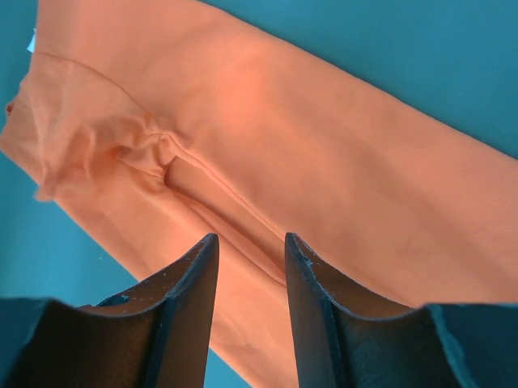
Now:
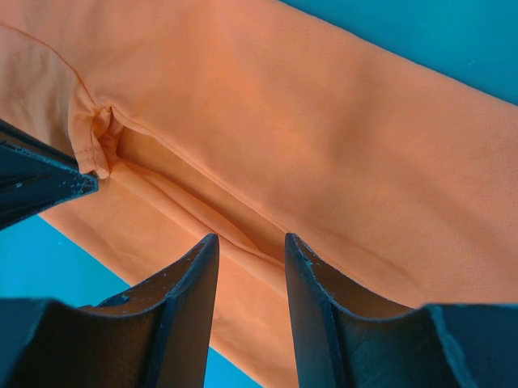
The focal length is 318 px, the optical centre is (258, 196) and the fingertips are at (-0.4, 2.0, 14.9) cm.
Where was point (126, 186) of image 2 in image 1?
[171, 213]
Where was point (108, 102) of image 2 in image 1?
[166, 134]
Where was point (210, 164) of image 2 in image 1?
[251, 198]
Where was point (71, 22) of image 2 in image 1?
[145, 67]
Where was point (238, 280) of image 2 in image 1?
[269, 311]
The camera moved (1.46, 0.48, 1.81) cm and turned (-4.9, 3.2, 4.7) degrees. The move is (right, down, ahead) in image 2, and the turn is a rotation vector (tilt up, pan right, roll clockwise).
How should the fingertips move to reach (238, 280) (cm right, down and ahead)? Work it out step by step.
Match in image 1: (269, 311)
Lens distortion: small
Corrected for the turn = (269, 311) rotated by (4.9, -3.2, -4.7) degrees = (259, 280)
Parallax in x = 259 - 238 = 21 px
Pixels from centre = 259 - 258 = 1 px
Depth = (focal length * move right - pixels from centre * move ahead) / parallax = (318 * 1.46 - 1 * 1.81) / 21 = (464.28 - 1.81) / 21 = 462.47 / 21 = 22.0 cm
Right of the camera = (x - centre x) * depth / focal length = (238 - 258) * 22.0 / 318 = -1.4 cm
Down from the camera = (y - centre y) * depth / focal length = (280 - 196) * 22.0 / 318 = 5.8 cm
From the fingertips = (right, down, depth) - fingertips = (-1.4, 5.8, 22.0) - (-0.4, 2.0, 14.9) = (-1.0, 3.8, 7.1) cm
Is that point where the fingertips would close? no
